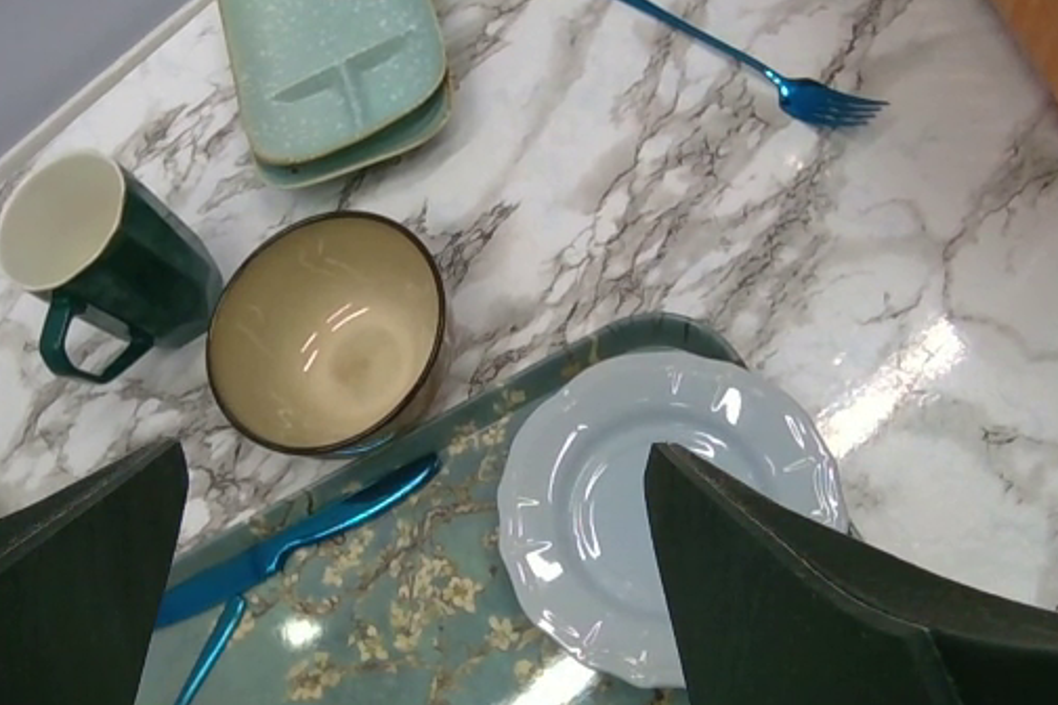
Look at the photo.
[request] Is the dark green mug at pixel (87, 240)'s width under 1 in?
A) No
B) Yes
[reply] A)
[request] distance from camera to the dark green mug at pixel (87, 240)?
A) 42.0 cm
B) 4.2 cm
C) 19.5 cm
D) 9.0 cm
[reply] A)
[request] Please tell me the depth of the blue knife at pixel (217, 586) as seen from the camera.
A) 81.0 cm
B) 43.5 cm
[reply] B)
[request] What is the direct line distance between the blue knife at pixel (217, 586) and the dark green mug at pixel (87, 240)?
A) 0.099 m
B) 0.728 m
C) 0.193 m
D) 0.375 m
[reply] C)
